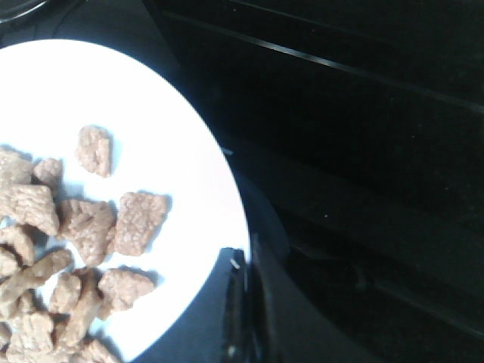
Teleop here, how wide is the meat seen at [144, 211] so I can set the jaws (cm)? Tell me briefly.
The meat seen at [144, 211]: about 1.7 cm.
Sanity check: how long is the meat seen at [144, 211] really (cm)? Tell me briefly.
It measures roughly 2.6 cm.
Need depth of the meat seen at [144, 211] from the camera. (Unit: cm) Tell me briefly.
About 15.9 cm from the camera.
